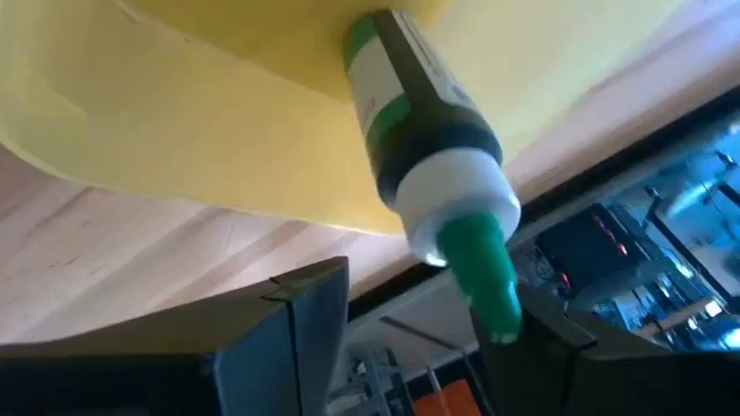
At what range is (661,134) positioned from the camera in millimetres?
287

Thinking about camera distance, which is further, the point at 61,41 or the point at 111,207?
the point at 111,207

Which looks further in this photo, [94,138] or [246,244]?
[246,244]

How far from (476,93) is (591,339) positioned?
15.5 cm

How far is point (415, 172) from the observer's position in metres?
0.09

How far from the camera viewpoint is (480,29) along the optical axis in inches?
6.38

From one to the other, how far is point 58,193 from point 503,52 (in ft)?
0.68

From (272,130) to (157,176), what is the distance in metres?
0.06

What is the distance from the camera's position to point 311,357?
0.230 ft

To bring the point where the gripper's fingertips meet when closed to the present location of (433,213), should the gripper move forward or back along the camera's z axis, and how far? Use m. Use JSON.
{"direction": "back", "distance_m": 0.026}

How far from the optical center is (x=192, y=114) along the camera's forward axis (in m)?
0.15

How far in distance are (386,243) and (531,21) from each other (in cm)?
17.5

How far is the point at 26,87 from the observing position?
12.2 centimetres

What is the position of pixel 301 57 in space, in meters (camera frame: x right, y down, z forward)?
(-0.030, -0.059, 0.145)

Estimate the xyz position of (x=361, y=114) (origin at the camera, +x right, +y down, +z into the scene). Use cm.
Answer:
(-0.5, -2.9, 11.4)

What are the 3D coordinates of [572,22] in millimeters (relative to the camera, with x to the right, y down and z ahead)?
(93, -89, 176)

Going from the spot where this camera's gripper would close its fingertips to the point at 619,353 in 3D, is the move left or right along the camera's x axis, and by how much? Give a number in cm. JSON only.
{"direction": "right", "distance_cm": 2.5}

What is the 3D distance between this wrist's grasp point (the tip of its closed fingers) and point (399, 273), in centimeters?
23.3

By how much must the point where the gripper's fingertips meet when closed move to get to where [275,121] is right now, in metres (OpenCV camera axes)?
(-0.056, -0.057, 0.057)

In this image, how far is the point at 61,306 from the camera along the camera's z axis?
0.22 m

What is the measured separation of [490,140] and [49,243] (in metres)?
0.21

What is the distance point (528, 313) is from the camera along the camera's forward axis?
0.235 ft

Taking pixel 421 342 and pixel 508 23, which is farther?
pixel 421 342

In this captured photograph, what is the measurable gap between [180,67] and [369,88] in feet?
0.24

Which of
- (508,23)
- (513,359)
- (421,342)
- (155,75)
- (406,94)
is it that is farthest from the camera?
(421,342)

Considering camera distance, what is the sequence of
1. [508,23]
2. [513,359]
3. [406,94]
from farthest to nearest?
1. [508,23]
2. [406,94]
3. [513,359]

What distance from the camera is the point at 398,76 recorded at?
10.7 centimetres
